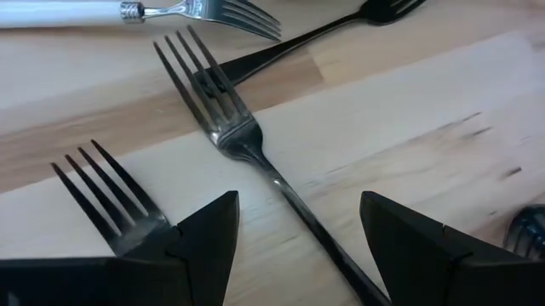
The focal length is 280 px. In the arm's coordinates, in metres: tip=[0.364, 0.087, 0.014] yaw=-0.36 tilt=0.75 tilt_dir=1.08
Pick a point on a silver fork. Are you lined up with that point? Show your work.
Silver fork: pixel (230, 126)
Where the gripper would land, going straight down: (293, 212)
Error right in the picture ≈ -0.031 m
Error up in the picture ≈ 0.042 m
Picture right, in the arm's axes = (cos(yaw), sin(yaw)) = (cos(-0.36), sin(-0.36)) = (0.936, -0.352)
Picture up, in the arm's axes = (-sin(yaw), cos(yaw)) = (0.352, 0.936)
Move = error right × picture right + error up × picture up = -0.031 × (0.936, -0.352) + 0.042 × (0.352, 0.936) = (-0.014, 0.050) m
Target = tip + move = (0.364, 0.087) + (-0.014, 0.050) = (0.350, 0.137) m
Distance to move = √((-0.014)² + 0.050²) = 0.052 m
Lined up (within 0.02 m)? 0.052 ≥ 0.02, so no
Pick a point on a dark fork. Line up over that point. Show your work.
Dark fork: pixel (379, 13)
Where the gripper would land, going straight down: (293, 212)
Error right in the picture ≈ 0.060 m
Error up in the picture ≈ 0.130 m
Picture right, in the arm's axes = (cos(yaw), sin(yaw)) = (cos(-0.36), sin(-0.36)) = (0.936, -0.352)
Picture up, in the arm's axes = (-sin(yaw), cos(yaw)) = (0.352, 0.936)
Move = error right × picture right + error up × picture up = 0.060 × (0.936, -0.352) + 0.130 × (0.352, 0.936) = (0.102, 0.101) m
Target = tip + move = (0.364, 0.087) + (0.102, 0.101) = (0.466, 0.188) m
Distance to move = √(0.102² + 0.101²) = 0.144 m
Lined up to begin with (within 0.02 m)? 0.144 ≥ 0.02, so no
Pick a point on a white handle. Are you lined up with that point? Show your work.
White handle: pixel (21, 14)
Where the gripper would land, going straight down: (293, 212)
Error right in the picture ≈ -0.138 m
Error up in the picture ≈ 0.095 m
Picture right, in the arm's axes = (cos(yaw), sin(yaw)) = (cos(-0.36), sin(-0.36)) = (0.936, -0.352)
Picture up, in the arm's axes = (-sin(yaw), cos(yaw)) = (0.352, 0.936)
Move = error right × picture right + error up × picture up = -0.138 × (0.936, -0.352) + 0.095 × (0.352, 0.936) = (-0.096, 0.137) m
Target = tip + move = (0.364, 0.087) + (-0.096, 0.137) = (0.268, 0.224) m
Distance to move = √((-0.096)² + 0.137²) = 0.167 m
Lined up (within 0.02 m)? 0.167 ≥ 0.02, so no
